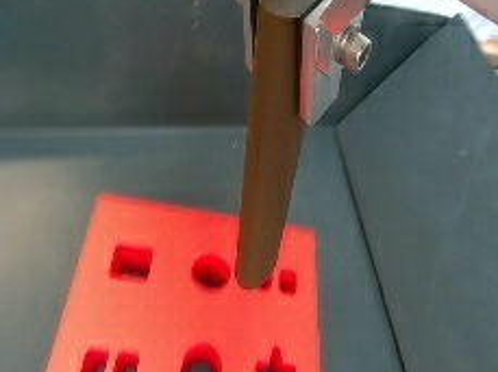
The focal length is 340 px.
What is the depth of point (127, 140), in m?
0.435
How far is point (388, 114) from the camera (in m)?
0.473
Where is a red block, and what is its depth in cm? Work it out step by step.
Pixel: (157, 329)
Opposite edges: (66, 311), (316, 311)
Span in pixels = 316 - 66 = 250 px
Actual span ≈ 22.5 cm
Distance from the camera = focal length · actual span / span in pixels = 340 · 22.5 / 250 = 30.6 cm
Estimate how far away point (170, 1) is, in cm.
37.8
